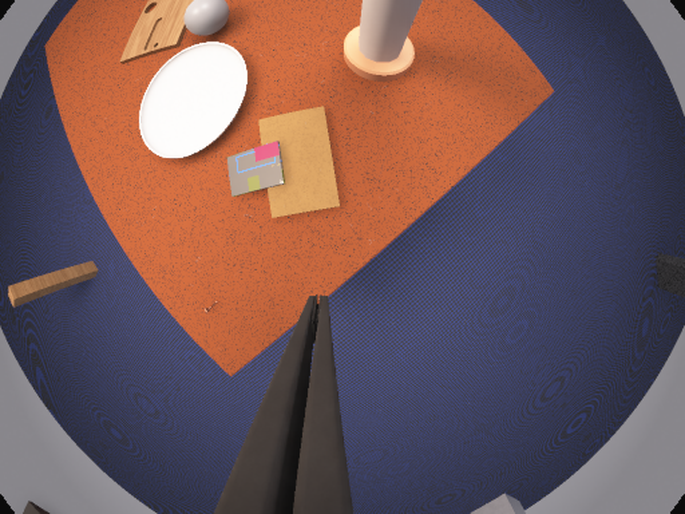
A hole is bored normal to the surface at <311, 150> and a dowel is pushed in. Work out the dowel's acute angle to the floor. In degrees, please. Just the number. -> 90
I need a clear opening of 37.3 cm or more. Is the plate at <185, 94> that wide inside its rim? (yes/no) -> No.
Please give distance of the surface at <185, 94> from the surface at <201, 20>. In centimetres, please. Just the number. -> 11.0
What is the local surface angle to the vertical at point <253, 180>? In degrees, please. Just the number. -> 78
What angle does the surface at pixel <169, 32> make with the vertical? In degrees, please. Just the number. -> 90
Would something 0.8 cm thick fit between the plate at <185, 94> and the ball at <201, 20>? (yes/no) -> Yes.
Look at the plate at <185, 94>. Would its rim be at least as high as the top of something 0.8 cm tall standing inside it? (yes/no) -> Yes.
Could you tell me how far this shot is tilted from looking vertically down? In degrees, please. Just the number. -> 10
